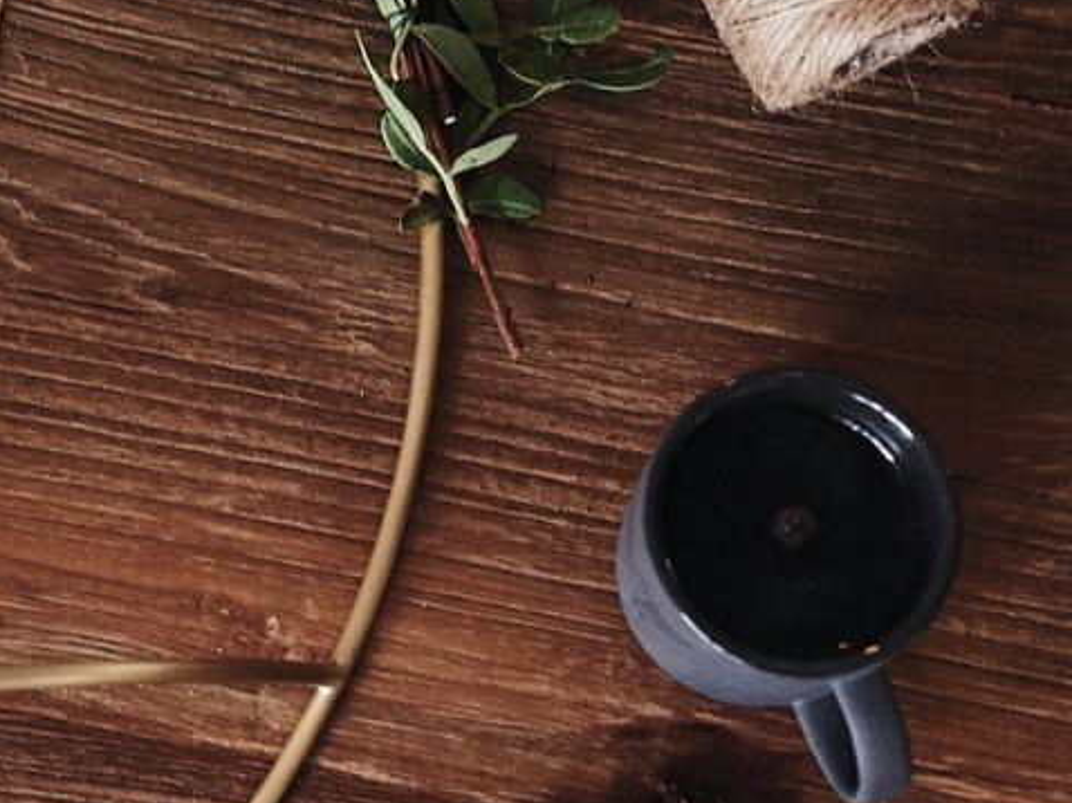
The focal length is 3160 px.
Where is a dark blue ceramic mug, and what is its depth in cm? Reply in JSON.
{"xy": [792, 561], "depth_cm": 76.1}
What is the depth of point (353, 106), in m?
0.824
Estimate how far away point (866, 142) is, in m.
0.821
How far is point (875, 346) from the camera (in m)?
0.816
